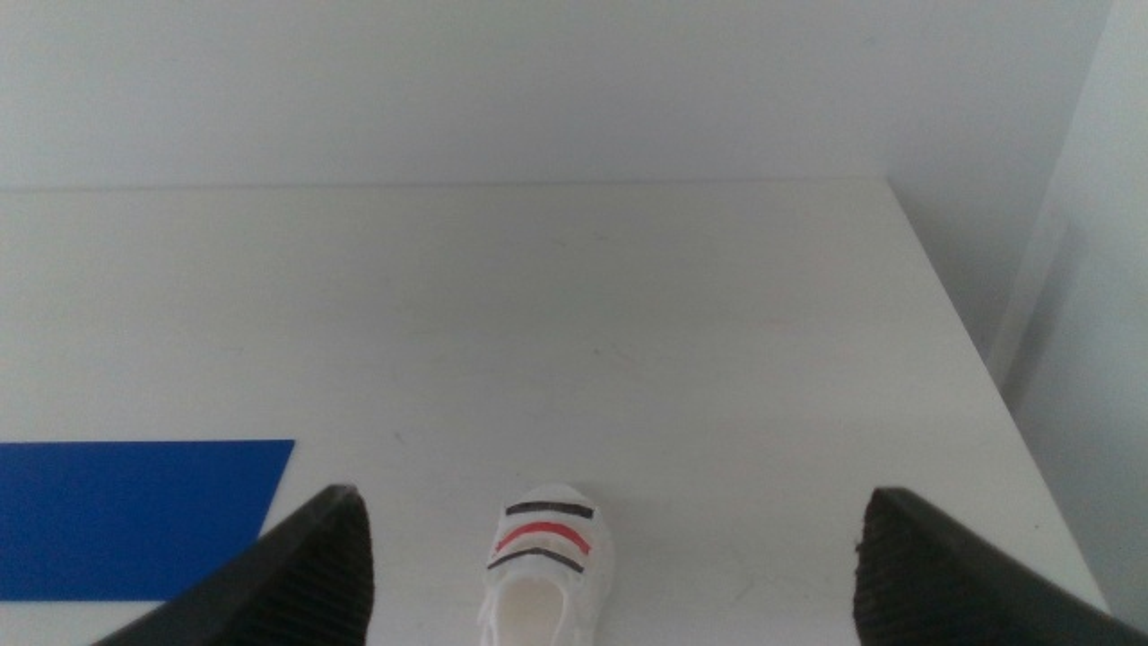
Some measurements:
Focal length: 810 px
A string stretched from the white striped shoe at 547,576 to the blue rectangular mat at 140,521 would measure 22.1 cm.
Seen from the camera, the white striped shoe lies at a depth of 32.2 cm.
